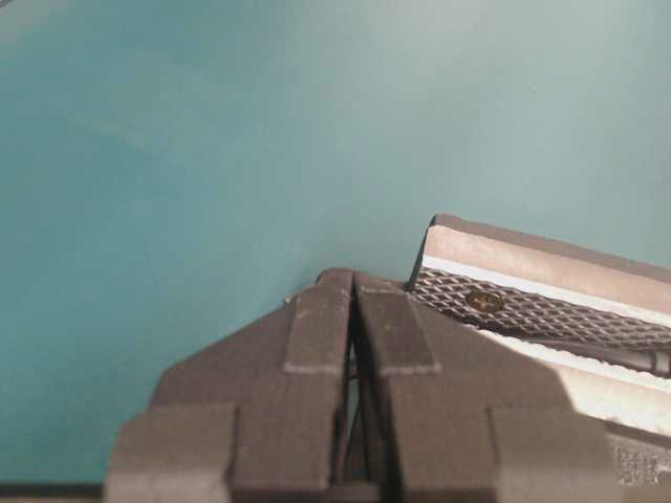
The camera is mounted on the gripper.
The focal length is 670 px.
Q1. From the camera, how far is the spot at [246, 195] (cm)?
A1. 27.5

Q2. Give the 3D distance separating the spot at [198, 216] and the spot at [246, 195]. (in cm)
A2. 2.2

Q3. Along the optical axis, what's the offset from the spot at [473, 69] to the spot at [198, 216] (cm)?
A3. -7.6

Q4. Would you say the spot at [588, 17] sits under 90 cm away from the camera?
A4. Yes

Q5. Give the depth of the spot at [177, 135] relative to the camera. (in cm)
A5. 29.2

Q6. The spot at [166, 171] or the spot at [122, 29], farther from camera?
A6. spot at [122, 29]

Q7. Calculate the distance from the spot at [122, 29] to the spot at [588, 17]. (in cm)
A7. 25.8

